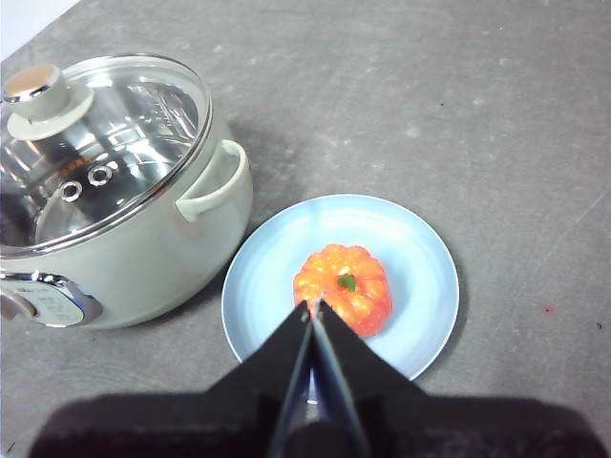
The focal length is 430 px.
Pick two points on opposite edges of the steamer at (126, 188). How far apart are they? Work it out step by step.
Actual size ≈ 25.8 cm
Edges: (126, 54), (126, 325)
Size in pixels = 325 - 54 = 271 px
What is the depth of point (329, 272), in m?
0.33
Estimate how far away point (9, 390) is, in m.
0.38
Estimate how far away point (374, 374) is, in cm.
8.6
